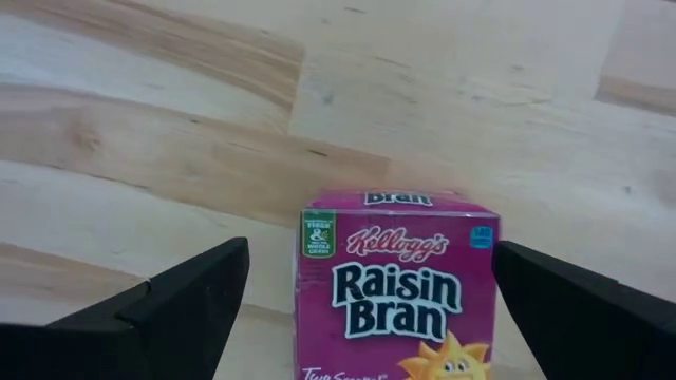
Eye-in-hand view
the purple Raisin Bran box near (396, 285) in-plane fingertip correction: Right: 10 mm / down: 20 mm
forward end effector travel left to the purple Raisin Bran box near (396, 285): 10 mm
